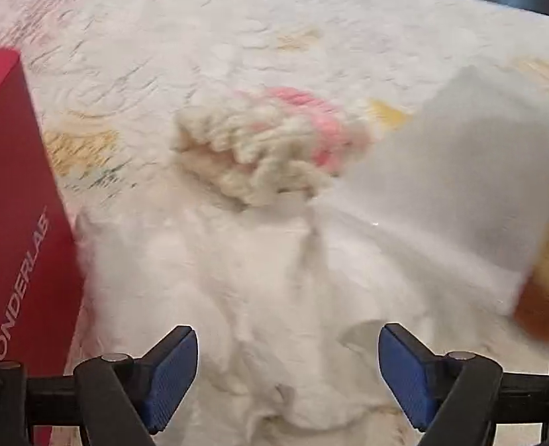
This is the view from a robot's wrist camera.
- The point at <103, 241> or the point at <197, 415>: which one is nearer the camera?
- The point at <197, 415>.
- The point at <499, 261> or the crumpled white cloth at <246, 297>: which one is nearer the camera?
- The point at <499, 261>.
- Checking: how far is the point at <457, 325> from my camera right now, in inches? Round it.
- 8 in.
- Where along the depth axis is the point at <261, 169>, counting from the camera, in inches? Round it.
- 8 in.
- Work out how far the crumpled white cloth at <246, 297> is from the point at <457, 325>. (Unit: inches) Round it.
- 4 in.
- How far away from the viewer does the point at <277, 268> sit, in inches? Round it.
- 9 in.
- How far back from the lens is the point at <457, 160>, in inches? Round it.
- 8 in.
